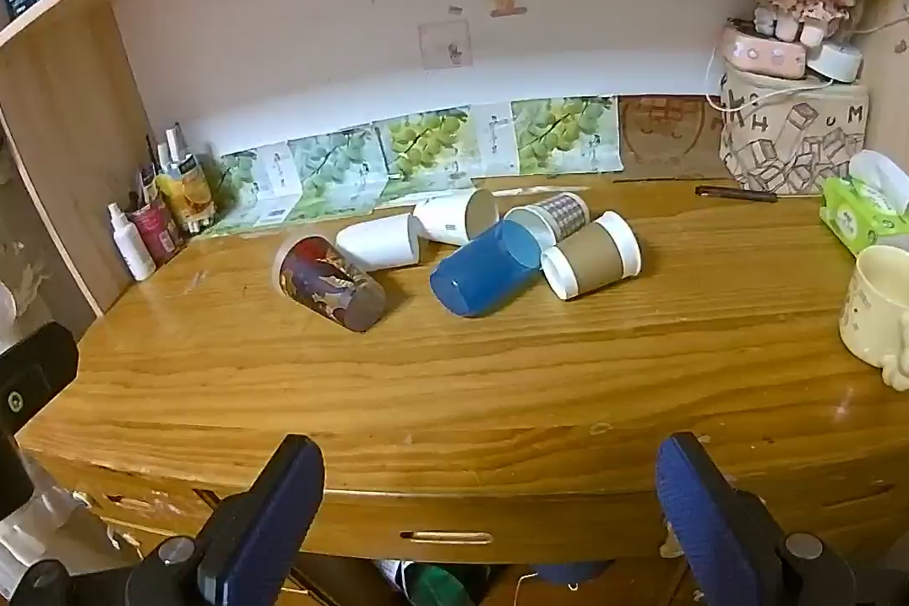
**Question:** If this photo were printed and then turned round through a half circle, which side would the cream mug be on, left or right?
**Answer:** left

**Question:** When pixel columns are numbered from the left, which object has the smaller column index, the cream mug or the blue plastic cup at (500, 259)?
**Answer:** the blue plastic cup

**Question:** Trimming the picture strip by strip from its bottom, does the frosted white cup at (453, 217) survive longer than the cream mug?
**Answer:** yes

